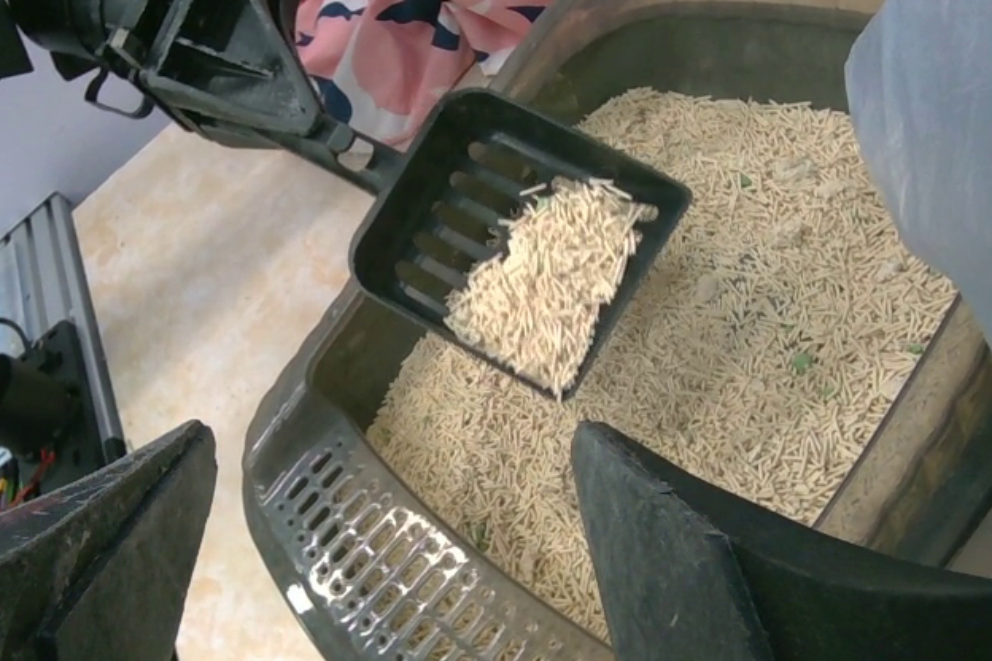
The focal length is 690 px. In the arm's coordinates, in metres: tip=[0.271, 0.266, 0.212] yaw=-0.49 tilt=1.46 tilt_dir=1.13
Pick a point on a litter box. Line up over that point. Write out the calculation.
Litter box: pixel (441, 641)
Spot straight below the gripper: (597, 608)
Offset right in the image ≈ -0.047 m
Offset up in the image ≈ -0.018 m
Image right, in the arm's axes = (cos(yaw), sin(yaw)) = (cos(-0.49), sin(-0.49)) = (0.882, -0.471)
Image up, in the arm's axes = (-sin(yaw), cos(yaw)) = (0.471, 0.882)
Move = offset right * image right + offset up * image up = -0.047 * (0.882, -0.471) + (-0.018) * (0.471, 0.882) = (-0.050, 0.006) m
Goal = tip + move = (0.271, 0.266) + (-0.050, 0.006) = (0.221, 0.272) m
Distance to move = sqrt((-0.050)^2 + 0.006^2) = 0.050 m
Lined up before moving (within 0.02 m)? 0.050 >= 0.02, so no
